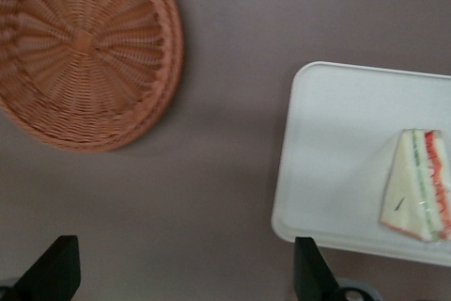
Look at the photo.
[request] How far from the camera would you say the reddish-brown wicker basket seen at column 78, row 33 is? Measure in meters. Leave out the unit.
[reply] 0.506
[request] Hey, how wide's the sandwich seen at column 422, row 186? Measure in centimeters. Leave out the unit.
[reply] 7.9
